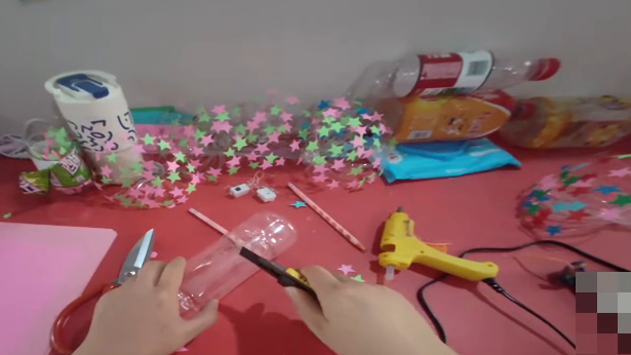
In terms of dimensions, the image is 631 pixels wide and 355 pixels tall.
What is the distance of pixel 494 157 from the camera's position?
61.6 cm

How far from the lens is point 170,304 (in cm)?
22.4

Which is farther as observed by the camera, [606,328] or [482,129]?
[482,129]

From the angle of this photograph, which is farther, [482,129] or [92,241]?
[482,129]

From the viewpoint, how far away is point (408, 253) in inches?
15.25

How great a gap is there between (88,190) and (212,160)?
0.205 metres

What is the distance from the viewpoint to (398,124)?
1.880 feet

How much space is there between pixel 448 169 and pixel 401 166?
0.218 feet

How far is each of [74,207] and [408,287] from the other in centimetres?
45.4

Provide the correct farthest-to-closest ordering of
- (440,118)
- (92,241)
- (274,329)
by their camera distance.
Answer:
(440,118)
(92,241)
(274,329)

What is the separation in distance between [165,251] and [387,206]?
31.1cm

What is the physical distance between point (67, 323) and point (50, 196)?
279mm

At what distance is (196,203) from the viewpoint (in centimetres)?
45.1

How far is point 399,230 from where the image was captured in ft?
1.381

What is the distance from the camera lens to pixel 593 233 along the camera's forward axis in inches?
19.80

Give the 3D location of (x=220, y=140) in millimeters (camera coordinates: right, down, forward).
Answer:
(-156, -82, 559)

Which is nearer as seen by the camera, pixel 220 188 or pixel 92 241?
pixel 92 241

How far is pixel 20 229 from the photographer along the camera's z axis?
1.132 ft

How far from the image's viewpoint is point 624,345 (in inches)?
15.19

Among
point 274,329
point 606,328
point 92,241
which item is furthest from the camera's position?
point 606,328

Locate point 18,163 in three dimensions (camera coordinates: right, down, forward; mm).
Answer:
(-508, -52, 482)

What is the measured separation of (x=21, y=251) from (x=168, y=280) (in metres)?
0.253

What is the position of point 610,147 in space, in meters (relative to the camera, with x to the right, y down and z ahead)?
(0.432, -0.036, 0.709)
